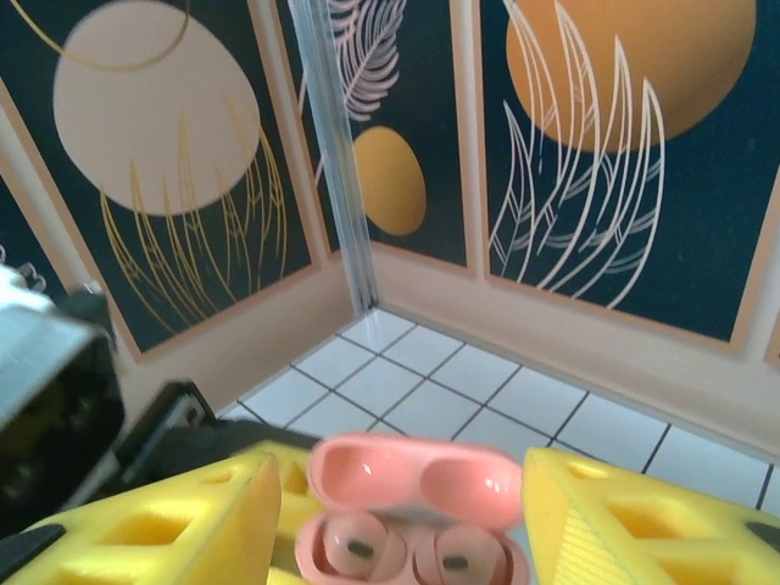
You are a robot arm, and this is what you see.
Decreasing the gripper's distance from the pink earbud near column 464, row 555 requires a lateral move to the right.
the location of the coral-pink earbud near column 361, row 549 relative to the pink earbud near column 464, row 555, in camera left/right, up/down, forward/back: 2.5 cm left, 0.0 cm up and 0.2 cm forward
